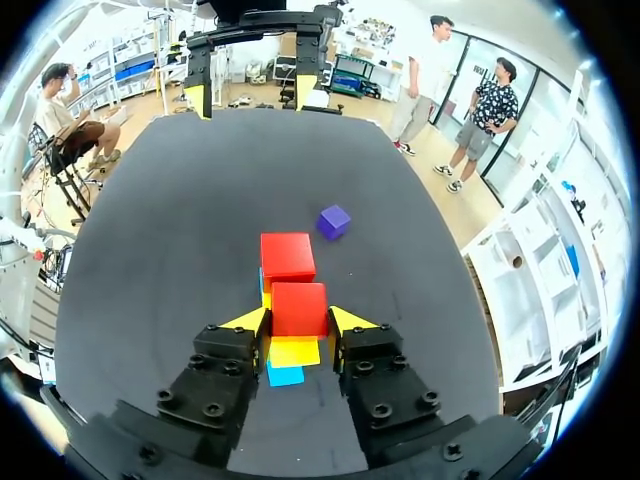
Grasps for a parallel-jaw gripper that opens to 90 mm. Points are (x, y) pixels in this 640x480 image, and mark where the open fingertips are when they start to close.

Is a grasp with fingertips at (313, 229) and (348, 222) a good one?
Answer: Yes

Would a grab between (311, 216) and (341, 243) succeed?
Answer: Yes

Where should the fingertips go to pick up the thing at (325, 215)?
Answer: [[304, 224], [358, 228]]

